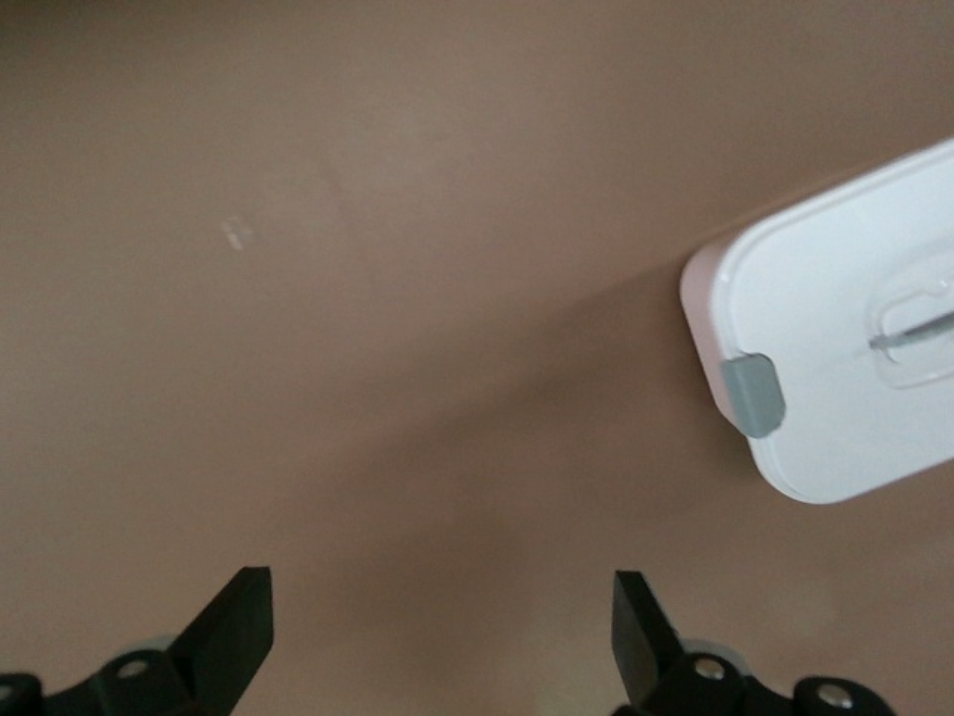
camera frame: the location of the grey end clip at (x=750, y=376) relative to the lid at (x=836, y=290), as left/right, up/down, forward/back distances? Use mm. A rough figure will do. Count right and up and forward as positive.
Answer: (-62, -65, 7)
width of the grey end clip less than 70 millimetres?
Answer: yes
